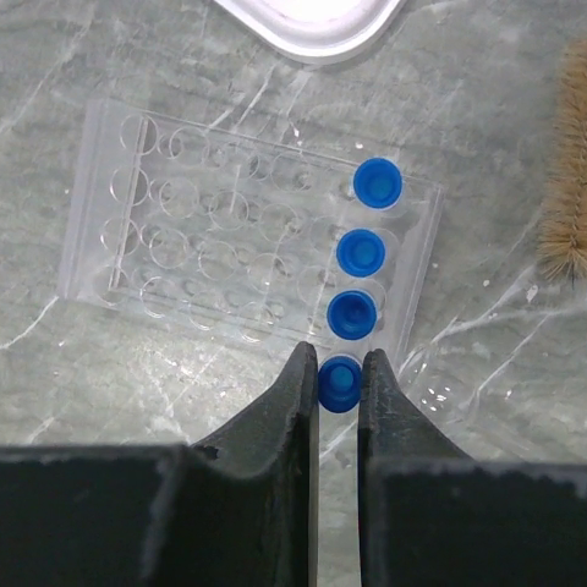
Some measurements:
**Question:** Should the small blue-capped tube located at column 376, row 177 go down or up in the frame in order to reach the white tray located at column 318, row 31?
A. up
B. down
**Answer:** A

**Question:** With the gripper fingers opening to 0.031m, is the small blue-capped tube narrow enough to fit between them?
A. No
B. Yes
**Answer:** B

